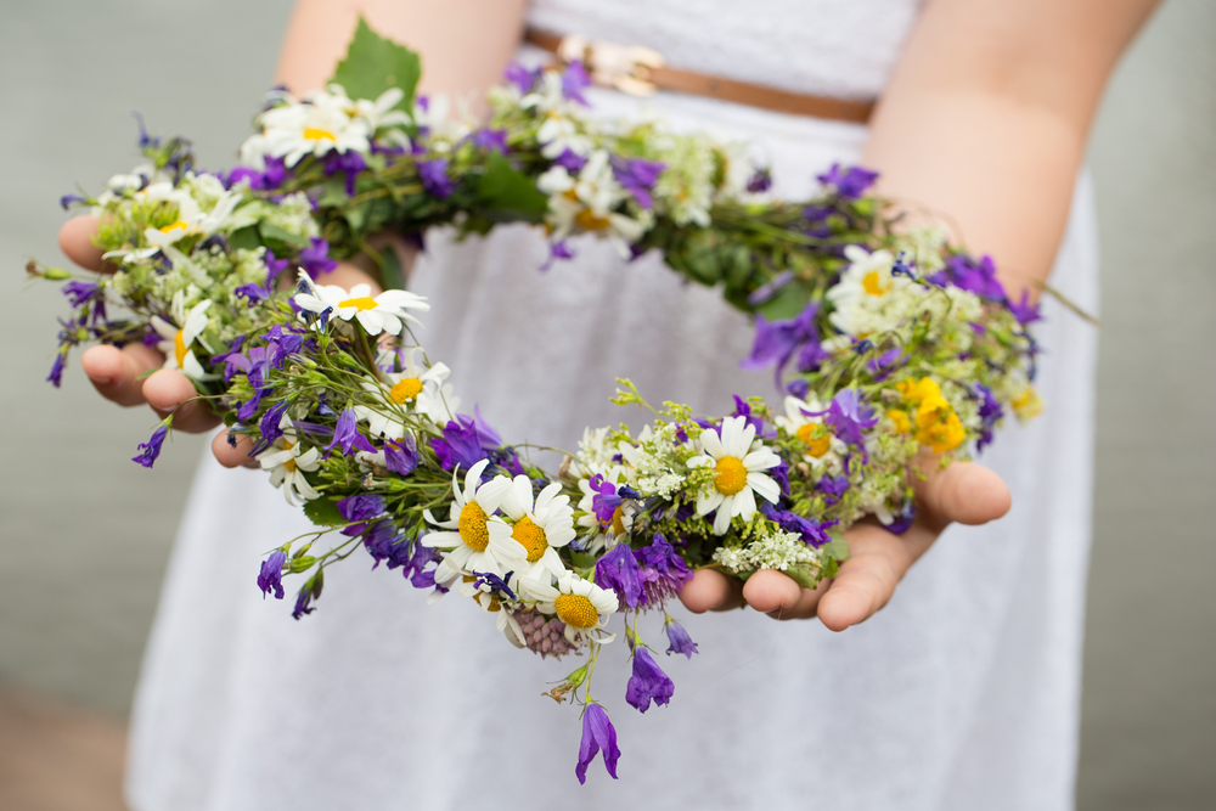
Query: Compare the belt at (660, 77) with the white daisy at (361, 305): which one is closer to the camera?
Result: The white daisy is closer.
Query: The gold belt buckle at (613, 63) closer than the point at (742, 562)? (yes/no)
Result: No.
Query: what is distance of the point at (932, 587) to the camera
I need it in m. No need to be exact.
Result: Around 0.46 meters.
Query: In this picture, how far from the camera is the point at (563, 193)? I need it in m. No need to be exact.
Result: It's roughly 0.39 meters from the lens.
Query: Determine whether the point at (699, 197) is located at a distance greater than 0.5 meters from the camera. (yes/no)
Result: No.
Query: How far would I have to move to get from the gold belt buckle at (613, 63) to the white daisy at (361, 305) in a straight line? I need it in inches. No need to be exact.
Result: approx 9 inches
